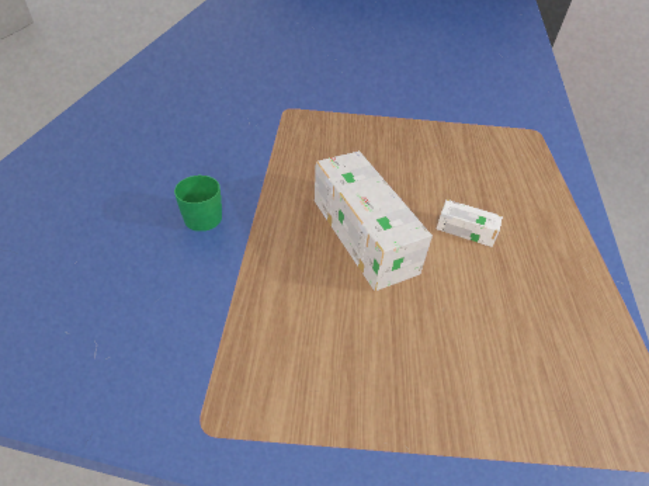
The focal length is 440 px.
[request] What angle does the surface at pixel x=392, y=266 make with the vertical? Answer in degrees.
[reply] 0°
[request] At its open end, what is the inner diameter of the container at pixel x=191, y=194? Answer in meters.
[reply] 0.04 m
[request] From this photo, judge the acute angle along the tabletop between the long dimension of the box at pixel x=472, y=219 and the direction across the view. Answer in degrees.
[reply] 23°
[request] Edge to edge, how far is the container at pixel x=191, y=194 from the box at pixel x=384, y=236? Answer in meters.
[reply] 0.09 m
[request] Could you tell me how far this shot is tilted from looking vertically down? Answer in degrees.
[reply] 43°
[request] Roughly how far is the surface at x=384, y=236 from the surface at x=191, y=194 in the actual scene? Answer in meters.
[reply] 0.19 m
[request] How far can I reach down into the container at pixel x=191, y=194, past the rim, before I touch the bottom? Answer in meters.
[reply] 0.03 m
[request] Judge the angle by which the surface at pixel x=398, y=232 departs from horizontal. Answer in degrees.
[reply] 0°
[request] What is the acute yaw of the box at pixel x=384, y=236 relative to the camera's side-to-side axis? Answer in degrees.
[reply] 65°
